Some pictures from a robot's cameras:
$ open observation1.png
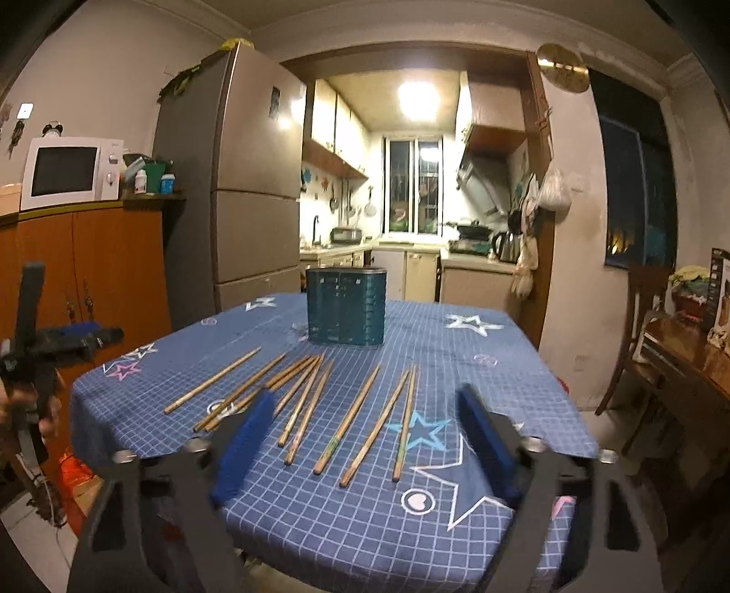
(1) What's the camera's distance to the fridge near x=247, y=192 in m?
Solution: 0.98
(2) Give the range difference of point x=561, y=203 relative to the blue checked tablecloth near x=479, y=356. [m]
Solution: 0.58
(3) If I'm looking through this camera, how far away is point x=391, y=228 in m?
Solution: 3.60
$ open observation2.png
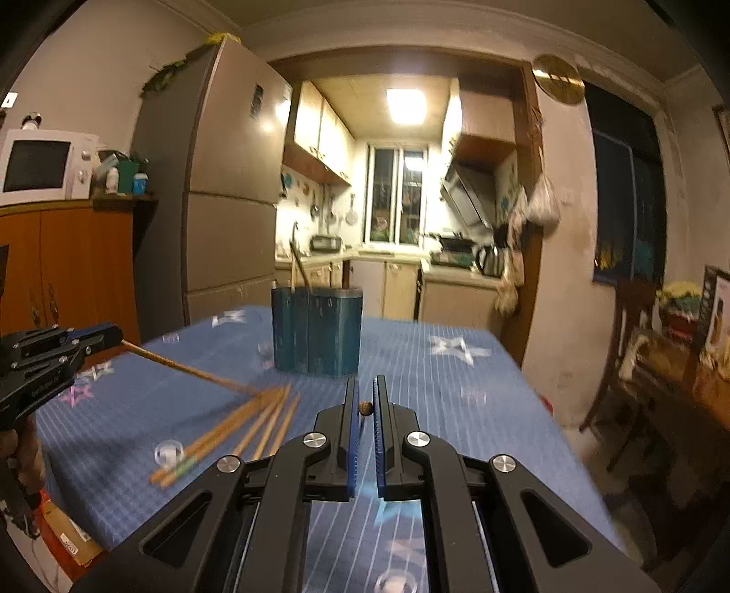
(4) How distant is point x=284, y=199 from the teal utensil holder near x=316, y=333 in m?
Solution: 2.45
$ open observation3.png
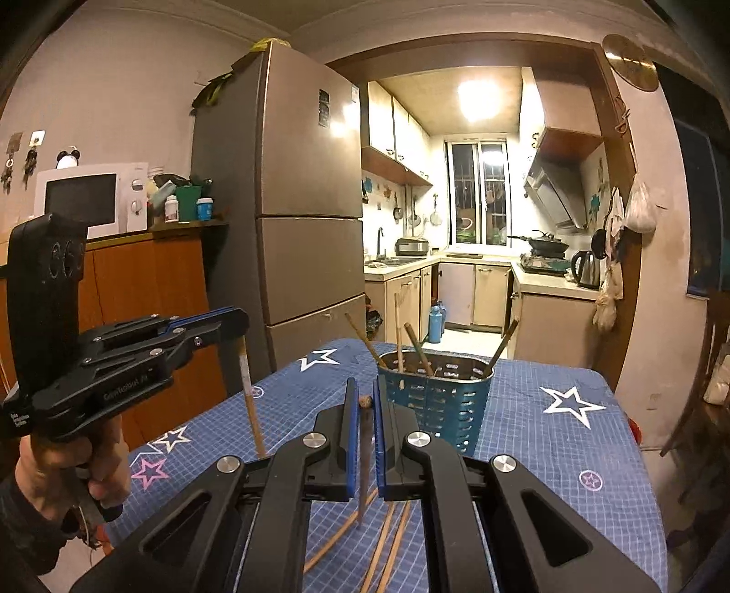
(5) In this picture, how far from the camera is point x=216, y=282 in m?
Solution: 1.01
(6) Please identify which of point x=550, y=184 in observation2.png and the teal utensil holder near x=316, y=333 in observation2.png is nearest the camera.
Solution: teal utensil holder near x=316, y=333 in observation2.png
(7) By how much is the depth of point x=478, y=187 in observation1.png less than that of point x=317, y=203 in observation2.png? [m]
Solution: 0.96
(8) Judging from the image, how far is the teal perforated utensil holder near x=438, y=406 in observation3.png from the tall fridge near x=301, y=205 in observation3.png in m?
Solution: 0.81
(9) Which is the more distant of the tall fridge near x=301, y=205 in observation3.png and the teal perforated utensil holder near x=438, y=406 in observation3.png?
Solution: tall fridge
